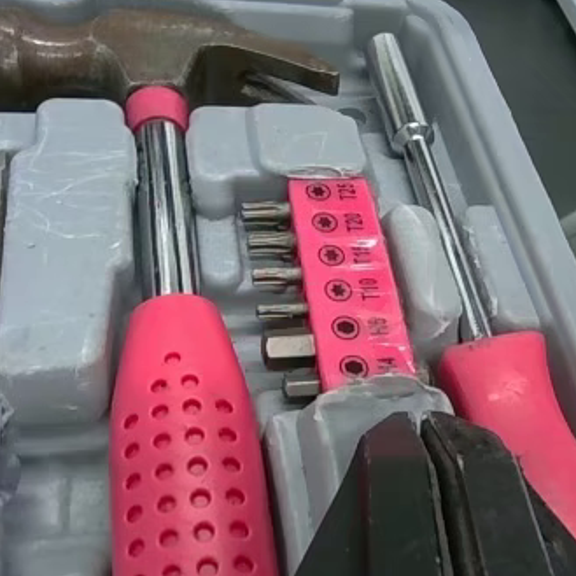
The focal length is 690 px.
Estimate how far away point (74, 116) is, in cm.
12.7
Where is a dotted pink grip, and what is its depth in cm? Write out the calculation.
Position in the image: (195, 575)
Edge pixels: (115, 545), (272, 536)
Apparent size = sqrt((272 - 115)**2 + (545 - 536)**2) = 157 px
Physical size ~ 2.1 cm
Depth = focal length * physical size / apparent size = 690 * 2.1 / 157 = 9.2 cm
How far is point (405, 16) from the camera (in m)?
0.162
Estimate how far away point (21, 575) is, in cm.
8.9
